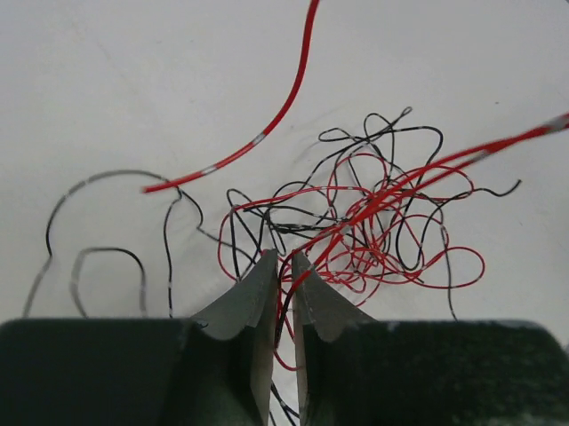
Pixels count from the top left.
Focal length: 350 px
(1) Where along the depth axis is point 157,280, counting from the camera?
A: 0.468m
B: 0.204m
C: 0.309m
Solution: B
(2) What's the length of the vector from point 428,68 to point 330,177?
A: 0.246m
B: 0.159m
Solution: B
(3) I'd like to know how much farther point 438,98 is than point 524,295 from where the camera is.
A: 0.015m
B: 0.041m
C: 0.029m
D: 0.021m
Solution: B
(4) does point 428,68 exceed 0.2m in distance from the camera
A: Yes
B: No
Solution: A
(5) Verify: point 245,280 has smaller depth from the camera than point 443,185.
A: Yes
B: No
Solution: A
(6) Quick one: depth of point 330,177?
A: 0.256m
B: 1.321m
C: 0.443m
D: 0.765m
Solution: A
(7) What's the straight distance from point 157,280 over to point 524,295?
A: 0.412m
B: 0.628m
C: 0.178m
D: 0.271m
Solution: D
